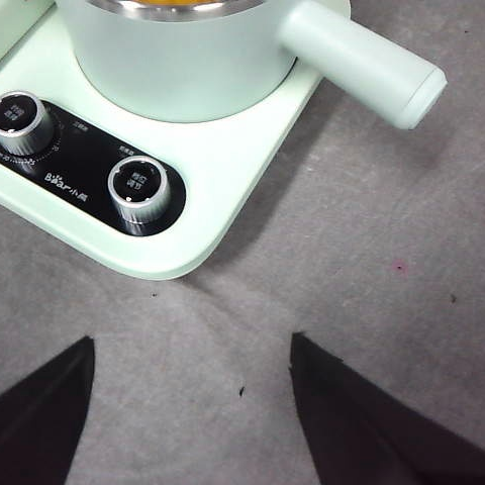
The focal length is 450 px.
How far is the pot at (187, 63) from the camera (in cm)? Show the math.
Physical size ≈ 20.0 cm
Opposite edges: (75, 56), (435, 65)
Size in pixels = √((435 − 75)² + (65 − 56)²) = 360 px
Distance = focal length × physical size / size in pixels = 450 × 20.0 / 360 = 25.0 cm
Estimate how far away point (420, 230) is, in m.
0.313
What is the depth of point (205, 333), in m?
0.292
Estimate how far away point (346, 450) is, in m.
0.086
